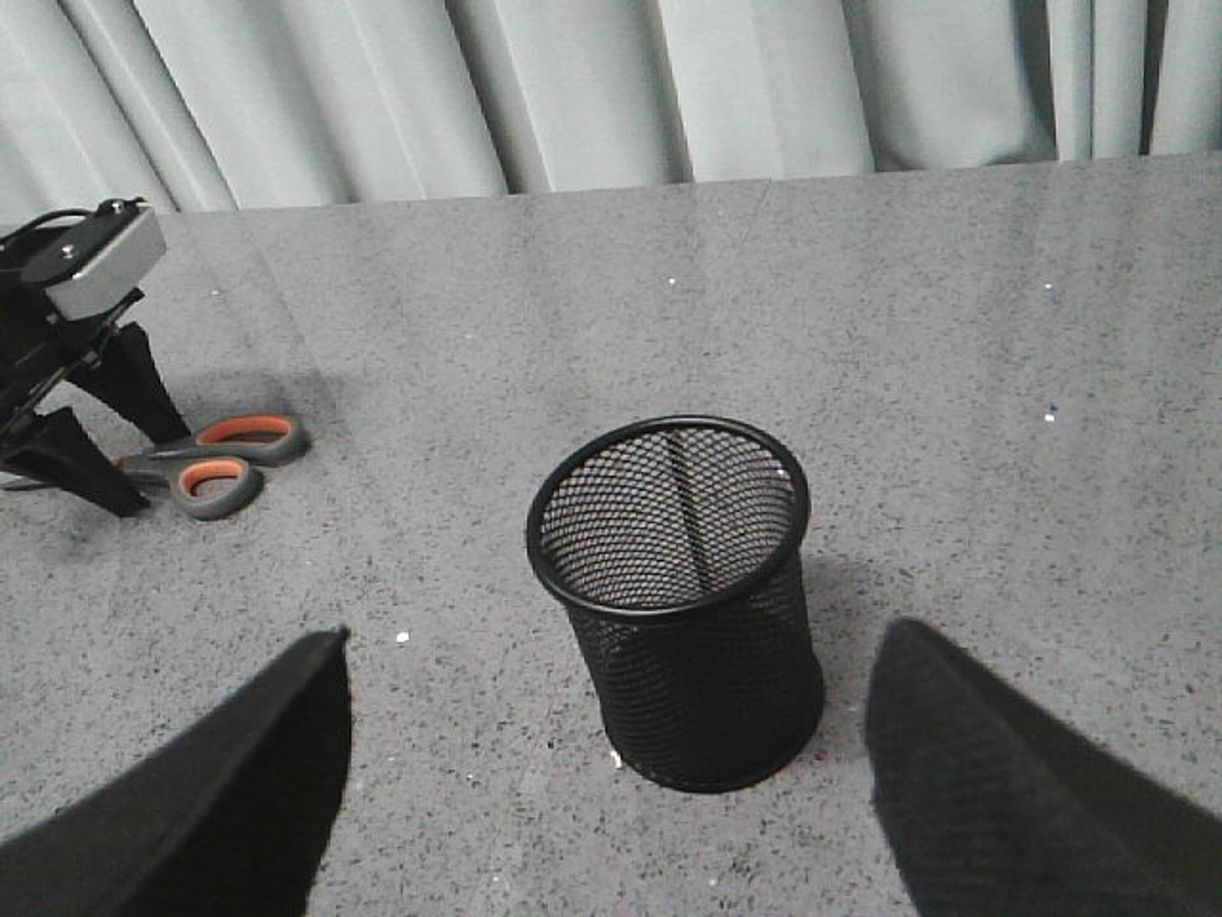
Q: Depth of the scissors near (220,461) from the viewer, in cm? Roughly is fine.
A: About 51 centimetres
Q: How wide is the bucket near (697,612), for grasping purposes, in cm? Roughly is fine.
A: About 8 centimetres
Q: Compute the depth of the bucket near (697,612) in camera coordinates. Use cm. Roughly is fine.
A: About 26 centimetres
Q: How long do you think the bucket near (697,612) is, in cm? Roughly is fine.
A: About 13 centimetres
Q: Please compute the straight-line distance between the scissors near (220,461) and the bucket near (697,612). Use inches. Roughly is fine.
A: About 14 inches
